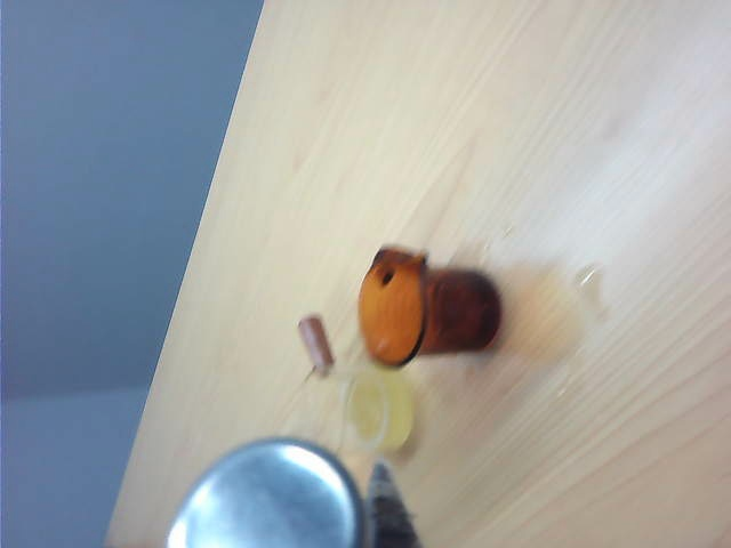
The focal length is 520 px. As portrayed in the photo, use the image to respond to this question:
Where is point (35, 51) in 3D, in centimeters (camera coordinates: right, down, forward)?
(-90.2, -59.2, 139.3)

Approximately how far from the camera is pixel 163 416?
0.863 m

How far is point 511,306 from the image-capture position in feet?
0.939

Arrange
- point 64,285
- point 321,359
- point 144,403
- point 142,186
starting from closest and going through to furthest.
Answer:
point 321,359
point 142,186
point 64,285
point 144,403

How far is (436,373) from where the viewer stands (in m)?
0.333

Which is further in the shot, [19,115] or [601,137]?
[19,115]

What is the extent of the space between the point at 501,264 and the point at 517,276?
0.043ft

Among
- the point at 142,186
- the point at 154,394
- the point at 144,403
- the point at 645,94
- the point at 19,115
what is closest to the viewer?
the point at 645,94

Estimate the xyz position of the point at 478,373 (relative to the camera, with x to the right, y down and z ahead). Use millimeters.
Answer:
(62, 60, 305)

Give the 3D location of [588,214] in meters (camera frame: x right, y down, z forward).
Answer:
(0.104, -0.028, 0.250)

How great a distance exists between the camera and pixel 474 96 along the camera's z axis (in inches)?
12.32

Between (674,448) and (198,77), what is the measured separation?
5.609ft

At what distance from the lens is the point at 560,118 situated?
265mm

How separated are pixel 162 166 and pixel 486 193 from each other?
1711 mm

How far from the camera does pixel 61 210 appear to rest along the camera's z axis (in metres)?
1.749

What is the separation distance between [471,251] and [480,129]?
73 millimetres

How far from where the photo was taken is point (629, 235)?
0.768 feet

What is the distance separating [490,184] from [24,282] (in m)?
2.125

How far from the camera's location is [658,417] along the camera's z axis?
8.73 inches

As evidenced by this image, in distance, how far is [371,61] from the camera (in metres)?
0.403

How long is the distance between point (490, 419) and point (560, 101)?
176 millimetres

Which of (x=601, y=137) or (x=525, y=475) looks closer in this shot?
(x=601, y=137)

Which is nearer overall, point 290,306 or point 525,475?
point 525,475
